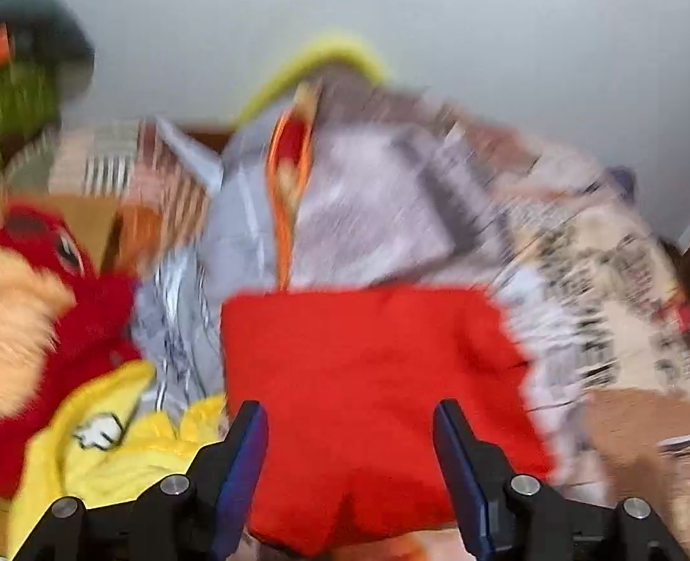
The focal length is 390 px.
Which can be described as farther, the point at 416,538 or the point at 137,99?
the point at 137,99

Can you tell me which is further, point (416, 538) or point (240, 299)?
point (240, 299)

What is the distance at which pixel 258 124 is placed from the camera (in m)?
0.498

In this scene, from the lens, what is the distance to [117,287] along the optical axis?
0.324m

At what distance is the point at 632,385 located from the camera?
0.307 m

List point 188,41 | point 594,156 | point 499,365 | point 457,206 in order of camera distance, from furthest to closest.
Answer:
point 594,156 → point 188,41 → point 457,206 → point 499,365

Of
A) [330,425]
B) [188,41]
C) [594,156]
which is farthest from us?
[594,156]

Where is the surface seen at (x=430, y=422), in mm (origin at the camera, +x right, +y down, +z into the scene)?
(56, 91, 238)

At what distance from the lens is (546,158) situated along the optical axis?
591 mm

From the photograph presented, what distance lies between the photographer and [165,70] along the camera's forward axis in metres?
0.988

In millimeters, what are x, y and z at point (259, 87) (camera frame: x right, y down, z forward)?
(-264, -601, 1086)

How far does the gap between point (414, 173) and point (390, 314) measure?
196 mm

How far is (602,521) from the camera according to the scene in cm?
5.8

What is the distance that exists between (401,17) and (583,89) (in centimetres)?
70.7

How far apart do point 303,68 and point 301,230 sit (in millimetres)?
915

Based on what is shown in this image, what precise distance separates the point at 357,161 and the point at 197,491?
368mm

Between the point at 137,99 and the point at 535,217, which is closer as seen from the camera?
the point at 535,217

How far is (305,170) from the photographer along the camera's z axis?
0.396 metres

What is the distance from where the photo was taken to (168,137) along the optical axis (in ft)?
2.046

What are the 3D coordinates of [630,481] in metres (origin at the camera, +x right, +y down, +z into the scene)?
(0.247, 0.166, 0.234)

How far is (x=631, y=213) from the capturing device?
1.857 ft

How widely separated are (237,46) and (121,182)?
659mm

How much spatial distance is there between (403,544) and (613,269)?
1.461ft
